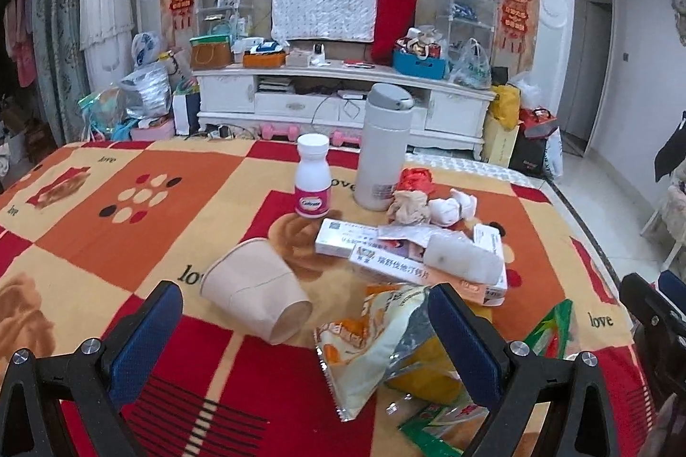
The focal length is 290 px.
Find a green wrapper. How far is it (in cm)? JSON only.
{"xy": [433, 433], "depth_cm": 16.0}
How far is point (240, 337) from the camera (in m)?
0.250
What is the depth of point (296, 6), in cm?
168.3
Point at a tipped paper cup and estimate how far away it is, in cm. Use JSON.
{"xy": [257, 290], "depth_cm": 23.9}
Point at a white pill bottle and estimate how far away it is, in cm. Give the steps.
Pixel: (313, 176)
Edge pixels: (311, 218), (315, 133)
Apparent size = √((315 - 311)² + (218 - 133)²) = 85 px
Physical size ≈ 11.4 cm
Distance = focal length · physical size / apparent size = 290 · 11.4 / 85 = 38.9 cm
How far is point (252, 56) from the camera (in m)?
1.582
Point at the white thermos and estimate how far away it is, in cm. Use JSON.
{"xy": [381, 147], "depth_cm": 36.5}
